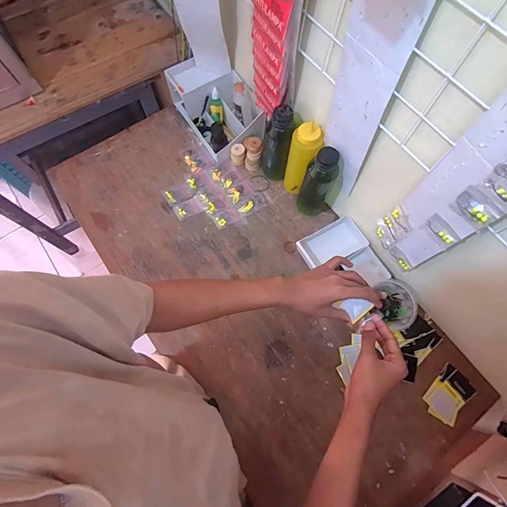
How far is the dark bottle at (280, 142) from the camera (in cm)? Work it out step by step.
Edges: (288, 104), (269, 179)
True size ≈ 16.7 cm
Size in the image = √((288 - 269)² + (179 - 104)²) = 77 px
Focal length ≈ 310 px
Distance = focal length × true size / size in the image = 310 × 16.7 / 77 = 67.2 cm
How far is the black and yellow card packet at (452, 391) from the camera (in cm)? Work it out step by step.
Edges: (462, 374), (433, 416)
True size ≈ 10.0 cm
Size in the image = √((462 - 433)² + (416 - 374)²) = 51 px
Distance = focal length × true size / size in the image = 310 × 10.0 / 51 = 60.8 cm
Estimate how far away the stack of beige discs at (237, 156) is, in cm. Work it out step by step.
Edges: (237, 143), (237, 166)
True size ≈ 5.5 cm
Size in the image = 166 - 143 = 23 px
Distance = focal length × true size / size in the image = 310 × 5.5 / 23 = 74.1 cm
